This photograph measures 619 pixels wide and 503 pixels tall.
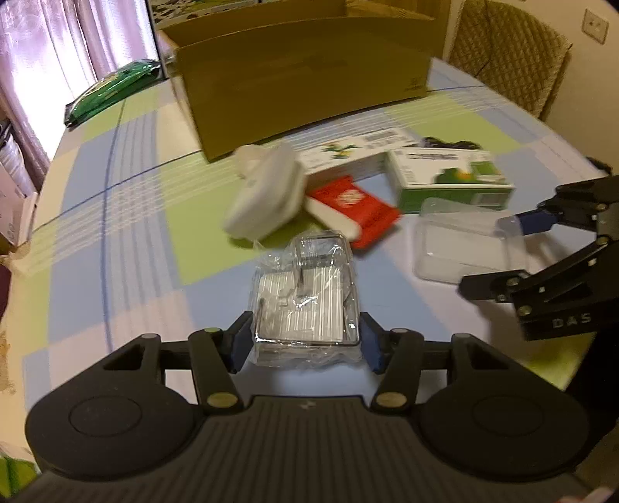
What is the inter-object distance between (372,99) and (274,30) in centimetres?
17.1

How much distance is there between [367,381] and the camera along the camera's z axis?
0.155 metres

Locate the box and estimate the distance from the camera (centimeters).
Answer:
[460,248], 19.9 centimeters

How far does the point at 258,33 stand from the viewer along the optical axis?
202 millimetres

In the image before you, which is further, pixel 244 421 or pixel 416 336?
pixel 416 336

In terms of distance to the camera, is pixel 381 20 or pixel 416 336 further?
pixel 381 20

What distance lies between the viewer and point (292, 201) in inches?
7.27

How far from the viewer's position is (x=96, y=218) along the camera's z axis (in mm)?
245

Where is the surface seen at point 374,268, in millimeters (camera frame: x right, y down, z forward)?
(48, 15, 203)

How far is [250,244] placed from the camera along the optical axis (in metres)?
0.220

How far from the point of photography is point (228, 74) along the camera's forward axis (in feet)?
0.726

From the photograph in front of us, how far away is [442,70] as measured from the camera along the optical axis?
46.0 cm

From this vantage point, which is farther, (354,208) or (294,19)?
(294,19)

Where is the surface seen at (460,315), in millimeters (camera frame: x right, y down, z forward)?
(107, 47, 177)

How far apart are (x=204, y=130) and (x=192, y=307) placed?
0.563ft

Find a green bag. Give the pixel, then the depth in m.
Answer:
(112, 89), 0.398 m

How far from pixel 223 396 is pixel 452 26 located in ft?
4.150

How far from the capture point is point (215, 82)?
0.222 m

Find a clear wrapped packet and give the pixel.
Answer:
(306,302)

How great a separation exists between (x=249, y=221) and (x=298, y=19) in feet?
1.365
